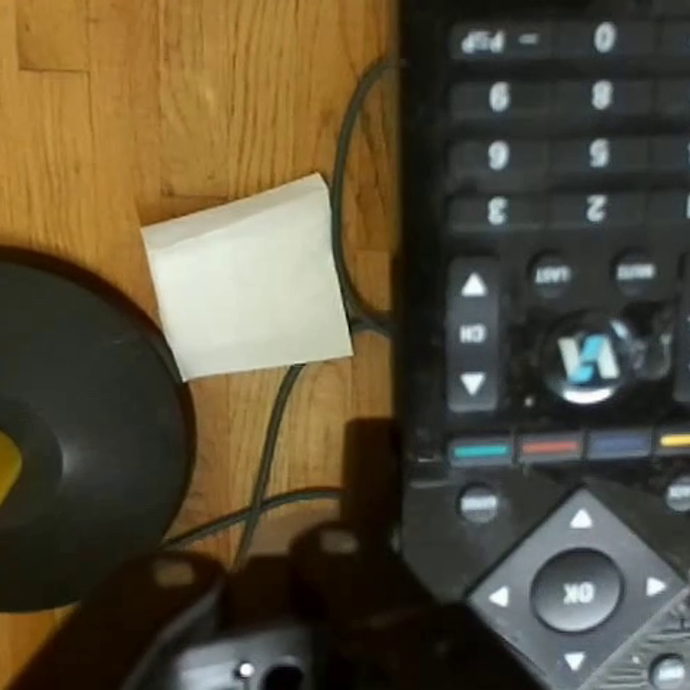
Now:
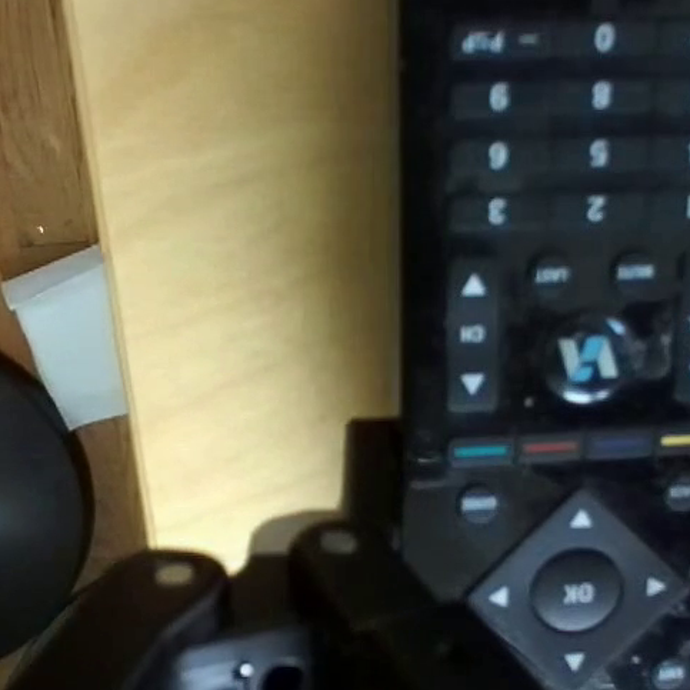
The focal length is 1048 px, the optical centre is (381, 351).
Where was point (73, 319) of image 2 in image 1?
[201, 272]
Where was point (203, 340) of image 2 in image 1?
out of view
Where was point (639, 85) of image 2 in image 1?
moved
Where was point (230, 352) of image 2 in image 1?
out of view
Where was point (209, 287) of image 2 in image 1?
out of view
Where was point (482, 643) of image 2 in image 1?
on the gripper
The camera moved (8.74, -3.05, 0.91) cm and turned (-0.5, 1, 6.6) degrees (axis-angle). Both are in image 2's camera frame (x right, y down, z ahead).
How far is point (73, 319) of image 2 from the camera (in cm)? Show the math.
Match in image 1: (201, 272)
Lens distortion: small
With the camera's turn undone = (201, 272) rotated by (0.5, -1, -6.6) degrees = (174, 285)
Shift in x = 174 - 73 = 101 px
Pixels from centre = 174 - 381 = -207 px
Depth = (focal length · move right - pixels from centre · move ahead) / shift = (1048 · 8.74 - (-207) · 0.91) / 101 = (9159.52 - (-188.37)) / 101 = 9347.89 / 101 = 92.6 cm
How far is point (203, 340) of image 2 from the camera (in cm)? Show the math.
Match in image 1: out of view, so can't triangulate
Depth ≈ 17.8 cm
